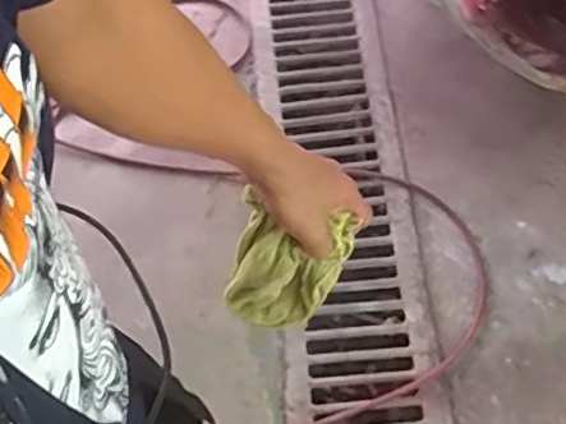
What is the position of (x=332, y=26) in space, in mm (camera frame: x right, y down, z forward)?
(120, -447, 1756)

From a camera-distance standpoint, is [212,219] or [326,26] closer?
[212,219]

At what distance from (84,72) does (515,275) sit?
3.814 feet

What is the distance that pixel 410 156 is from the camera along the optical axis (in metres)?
1.558

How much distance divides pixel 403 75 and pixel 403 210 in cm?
38.5

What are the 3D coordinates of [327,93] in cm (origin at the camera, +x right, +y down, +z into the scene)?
(10.5, -27.8, 171.8)

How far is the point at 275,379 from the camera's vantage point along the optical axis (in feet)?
4.401

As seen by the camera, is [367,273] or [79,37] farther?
[367,273]

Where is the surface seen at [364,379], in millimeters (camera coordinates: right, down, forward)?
(154, 316, 1373)

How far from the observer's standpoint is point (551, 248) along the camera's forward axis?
56.69 inches

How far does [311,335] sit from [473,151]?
539mm

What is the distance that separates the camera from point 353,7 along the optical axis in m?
1.765

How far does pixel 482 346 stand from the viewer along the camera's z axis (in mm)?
1352

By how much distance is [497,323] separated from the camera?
137.4 centimetres

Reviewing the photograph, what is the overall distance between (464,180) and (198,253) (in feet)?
1.867

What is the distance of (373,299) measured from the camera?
1.450 metres

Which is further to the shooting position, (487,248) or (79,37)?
(487,248)

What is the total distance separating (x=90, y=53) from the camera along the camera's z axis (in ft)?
1.368

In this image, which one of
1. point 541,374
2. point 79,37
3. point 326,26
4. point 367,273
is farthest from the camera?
point 326,26

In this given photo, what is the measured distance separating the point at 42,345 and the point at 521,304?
1.206m

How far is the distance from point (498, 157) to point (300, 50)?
1.794 feet

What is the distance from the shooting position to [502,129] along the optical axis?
1.613 meters

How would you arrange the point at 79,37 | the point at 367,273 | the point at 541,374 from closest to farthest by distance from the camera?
the point at 79,37
the point at 541,374
the point at 367,273
